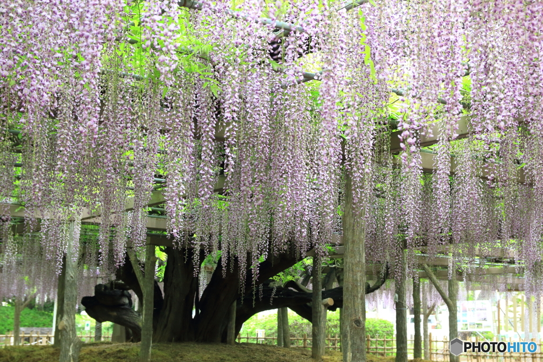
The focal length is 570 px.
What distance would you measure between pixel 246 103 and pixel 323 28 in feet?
3.56

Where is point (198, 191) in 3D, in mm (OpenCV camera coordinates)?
(-588, 86, 4625)

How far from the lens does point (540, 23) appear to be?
3.03 meters

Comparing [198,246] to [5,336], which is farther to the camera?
[5,336]

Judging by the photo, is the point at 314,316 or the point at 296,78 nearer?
the point at 296,78

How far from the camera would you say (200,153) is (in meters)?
5.60

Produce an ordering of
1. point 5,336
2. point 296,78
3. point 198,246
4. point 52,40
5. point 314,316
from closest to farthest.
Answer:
point 52,40 → point 296,78 → point 198,246 → point 314,316 → point 5,336

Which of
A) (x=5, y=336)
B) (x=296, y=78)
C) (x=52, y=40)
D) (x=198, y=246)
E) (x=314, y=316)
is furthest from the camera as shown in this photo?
(x=5, y=336)

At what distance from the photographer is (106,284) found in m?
11.0

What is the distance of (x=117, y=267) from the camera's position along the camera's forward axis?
372 inches

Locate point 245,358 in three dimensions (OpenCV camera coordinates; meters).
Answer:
(-0.40, 2.74, 8.84)

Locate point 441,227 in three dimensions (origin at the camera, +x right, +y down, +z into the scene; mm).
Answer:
(2178, 596, 7328)

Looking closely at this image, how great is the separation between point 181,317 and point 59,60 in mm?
6906

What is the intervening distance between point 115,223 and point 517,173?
4312 millimetres

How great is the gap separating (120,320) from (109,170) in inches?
260

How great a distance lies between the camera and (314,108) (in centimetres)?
484

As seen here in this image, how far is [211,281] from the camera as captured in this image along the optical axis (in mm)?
9586

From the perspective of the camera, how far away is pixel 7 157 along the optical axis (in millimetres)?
5164

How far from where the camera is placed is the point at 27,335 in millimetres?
17109

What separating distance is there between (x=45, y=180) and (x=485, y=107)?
3.80 meters

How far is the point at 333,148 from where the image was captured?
184 inches

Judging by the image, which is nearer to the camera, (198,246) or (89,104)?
(89,104)

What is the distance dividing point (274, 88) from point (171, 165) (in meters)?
1.04
